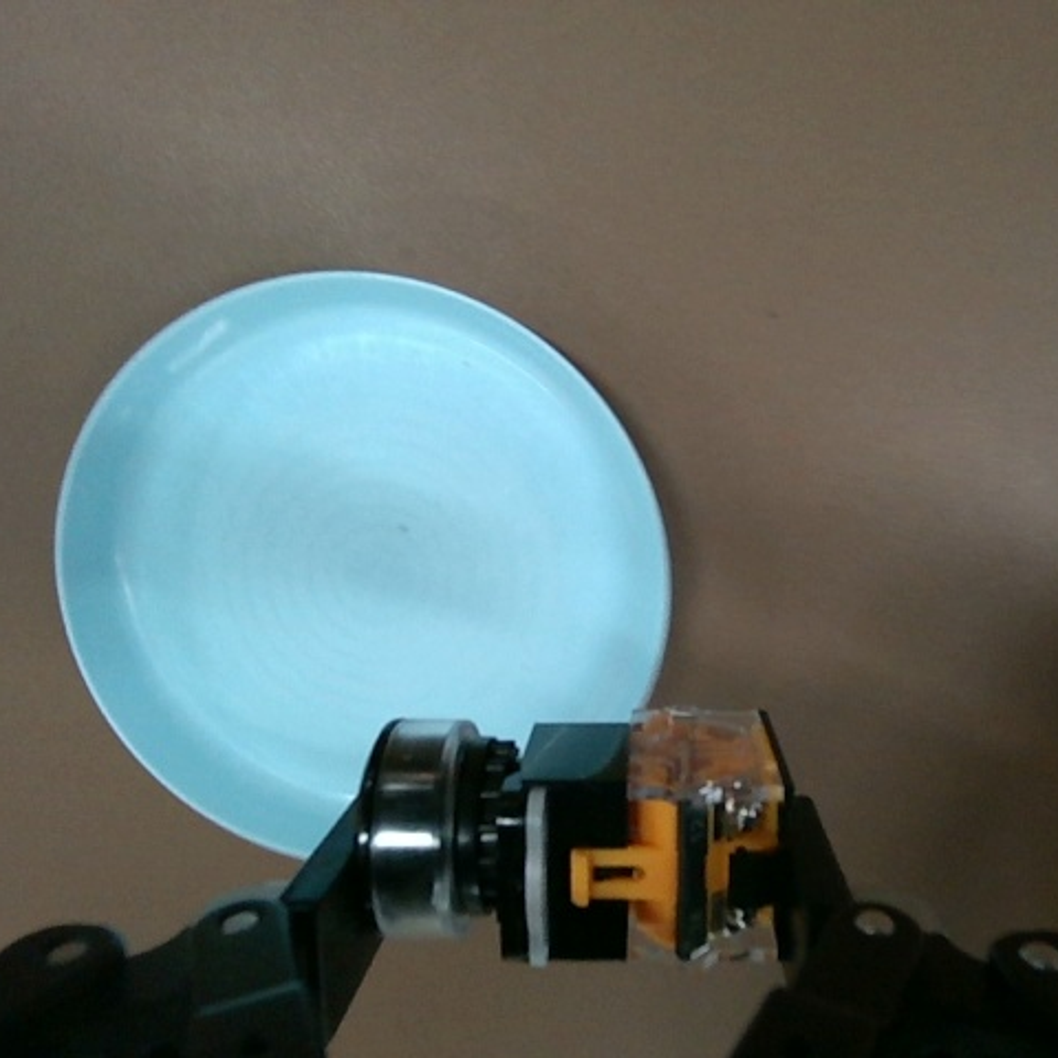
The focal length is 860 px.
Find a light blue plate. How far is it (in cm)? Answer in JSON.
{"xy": [355, 508], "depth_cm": 26.7}
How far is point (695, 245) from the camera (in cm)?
25.6
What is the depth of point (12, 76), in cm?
24.6
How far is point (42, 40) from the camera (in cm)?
24.4
